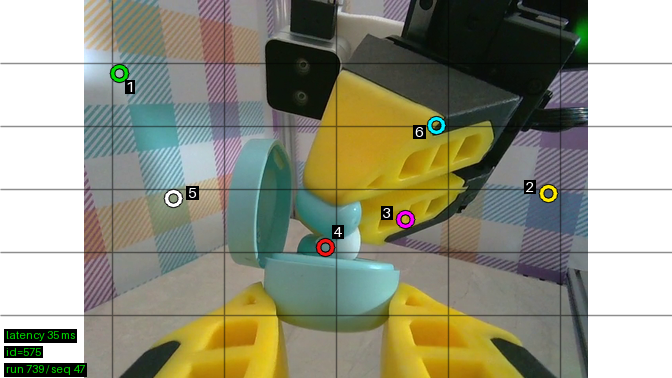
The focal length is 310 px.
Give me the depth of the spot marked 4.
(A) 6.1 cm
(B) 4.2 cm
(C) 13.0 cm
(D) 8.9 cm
(D) 8.9 cm
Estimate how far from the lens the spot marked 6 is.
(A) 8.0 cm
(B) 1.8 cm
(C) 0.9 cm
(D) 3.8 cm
(A) 8.0 cm
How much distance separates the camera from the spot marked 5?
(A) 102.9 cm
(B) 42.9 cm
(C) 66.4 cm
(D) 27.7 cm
(C) 66.4 cm
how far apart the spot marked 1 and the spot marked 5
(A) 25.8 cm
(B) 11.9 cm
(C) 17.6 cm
(A) 25.8 cm
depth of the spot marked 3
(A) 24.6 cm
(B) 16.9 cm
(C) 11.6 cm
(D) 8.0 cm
(C) 11.6 cm
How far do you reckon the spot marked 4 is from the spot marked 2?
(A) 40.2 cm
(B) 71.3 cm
(B) 71.3 cm
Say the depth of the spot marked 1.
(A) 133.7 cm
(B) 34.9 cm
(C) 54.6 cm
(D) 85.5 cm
(C) 54.6 cm
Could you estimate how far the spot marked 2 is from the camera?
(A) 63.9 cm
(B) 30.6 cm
(A) 63.9 cm
